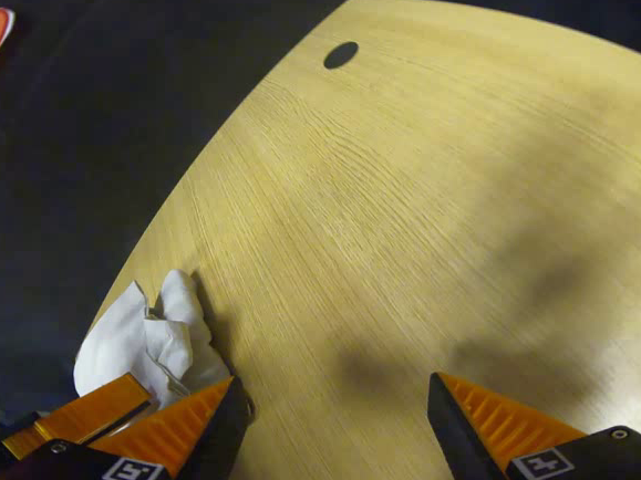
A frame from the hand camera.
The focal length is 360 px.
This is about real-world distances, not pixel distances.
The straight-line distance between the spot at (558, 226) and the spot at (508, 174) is 5.7 cm.
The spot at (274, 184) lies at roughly 38.3 cm from the camera.
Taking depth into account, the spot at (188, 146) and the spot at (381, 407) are 52.5 cm apart.
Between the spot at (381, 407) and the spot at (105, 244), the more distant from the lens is the spot at (105, 244).
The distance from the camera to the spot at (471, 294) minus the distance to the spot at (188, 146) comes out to -34.2 cm.
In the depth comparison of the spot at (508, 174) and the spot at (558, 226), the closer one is the spot at (558, 226).
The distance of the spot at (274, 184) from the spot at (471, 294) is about 25.4 cm.
